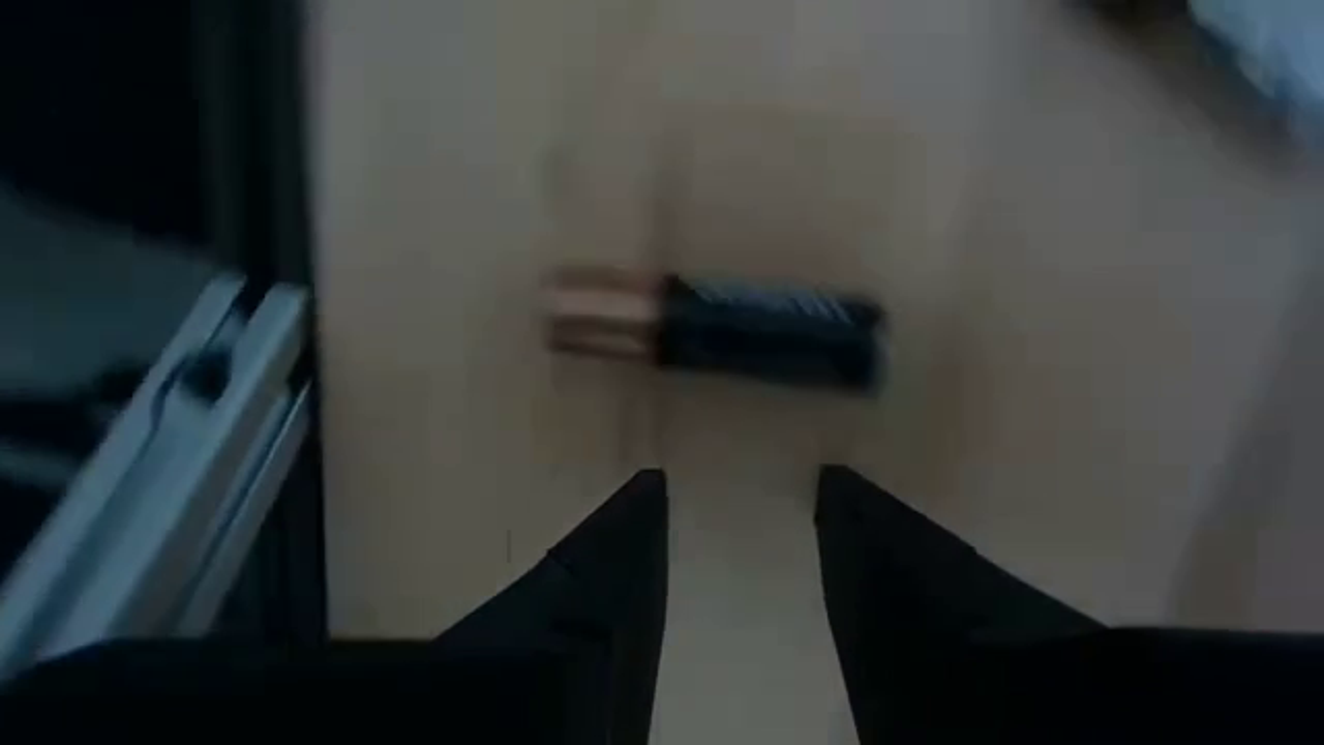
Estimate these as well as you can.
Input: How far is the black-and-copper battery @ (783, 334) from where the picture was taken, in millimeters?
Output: ~102 mm
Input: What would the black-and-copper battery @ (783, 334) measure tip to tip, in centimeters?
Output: ~5.3 cm
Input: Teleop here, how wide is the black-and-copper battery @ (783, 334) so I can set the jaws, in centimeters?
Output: ~1.4 cm
